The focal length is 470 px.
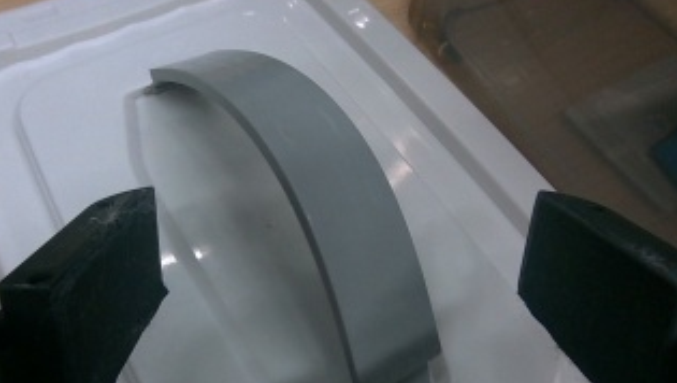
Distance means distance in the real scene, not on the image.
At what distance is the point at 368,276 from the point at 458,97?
0.326 ft

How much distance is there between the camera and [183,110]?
6.28 inches

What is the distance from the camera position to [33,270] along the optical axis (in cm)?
6.1

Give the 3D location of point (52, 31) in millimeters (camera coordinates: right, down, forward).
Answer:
(-107, -60, 165)

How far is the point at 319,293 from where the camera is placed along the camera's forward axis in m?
0.138

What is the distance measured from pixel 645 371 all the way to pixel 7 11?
21.6 cm

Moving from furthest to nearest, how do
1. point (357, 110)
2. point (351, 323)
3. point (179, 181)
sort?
point (357, 110)
point (179, 181)
point (351, 323)

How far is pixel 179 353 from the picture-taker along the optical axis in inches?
4.82

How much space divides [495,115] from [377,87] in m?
0.045

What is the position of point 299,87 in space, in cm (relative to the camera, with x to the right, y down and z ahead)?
(-1.0, -2.6, 11.4)

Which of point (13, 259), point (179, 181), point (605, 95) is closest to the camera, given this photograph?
point (13, 259)

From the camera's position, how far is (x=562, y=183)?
0.556 ft

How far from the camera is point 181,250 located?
0.136m

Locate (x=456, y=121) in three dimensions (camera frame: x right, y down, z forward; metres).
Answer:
(0.042, -0.025, 0.171)

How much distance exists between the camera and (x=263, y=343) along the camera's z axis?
128 millimetres

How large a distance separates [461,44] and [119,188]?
14.4 centimetres

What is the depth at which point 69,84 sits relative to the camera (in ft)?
0.517

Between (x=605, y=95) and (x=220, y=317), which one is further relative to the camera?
(x=605, y=95)

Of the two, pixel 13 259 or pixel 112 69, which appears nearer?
pixel 13 259

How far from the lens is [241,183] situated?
151mm

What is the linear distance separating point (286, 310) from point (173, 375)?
3.5 centimetres

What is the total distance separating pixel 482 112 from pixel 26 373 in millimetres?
162
